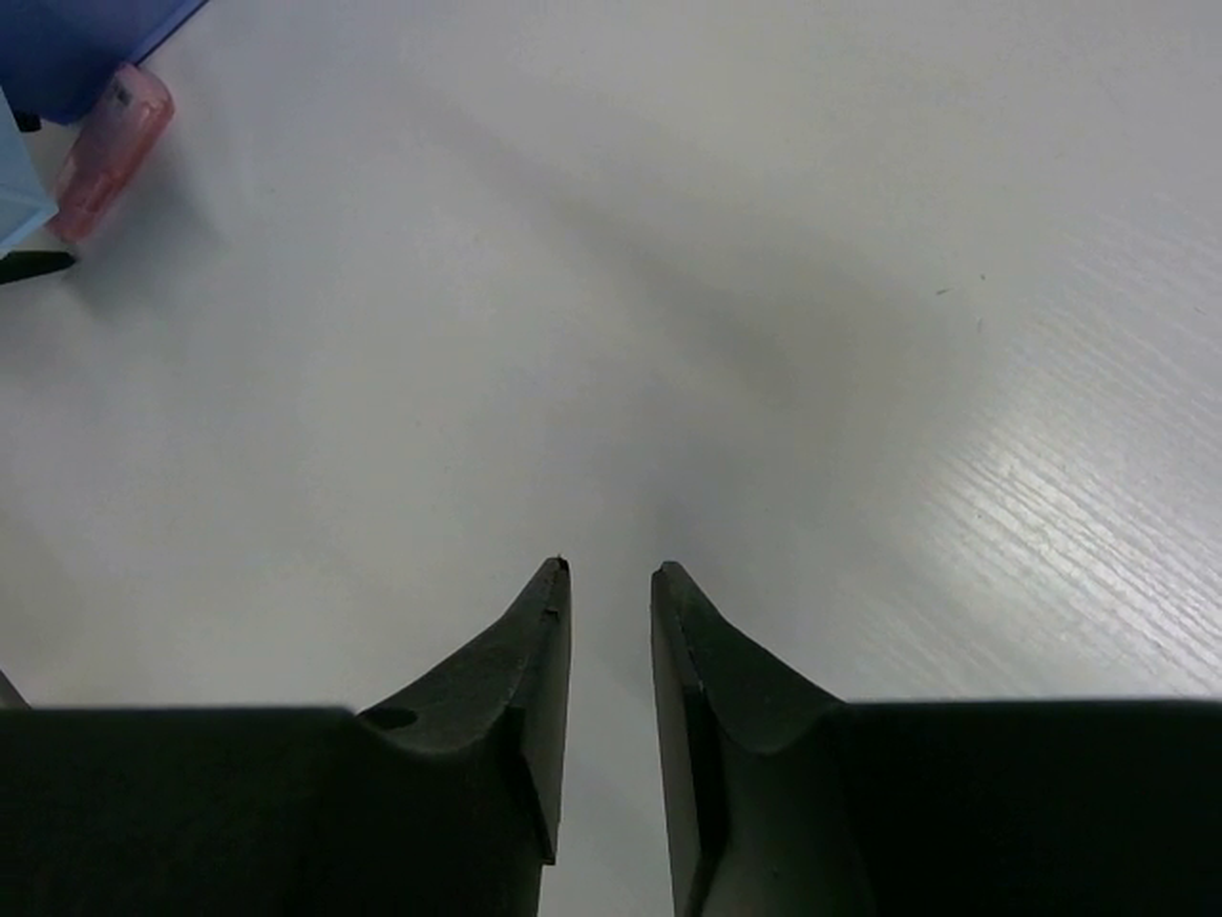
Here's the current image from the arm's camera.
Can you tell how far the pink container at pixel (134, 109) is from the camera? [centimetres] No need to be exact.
30 cm
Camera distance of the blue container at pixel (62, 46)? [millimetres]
294 mm
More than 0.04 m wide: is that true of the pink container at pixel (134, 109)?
nope
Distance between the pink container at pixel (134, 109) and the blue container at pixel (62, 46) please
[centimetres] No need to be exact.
3 cm
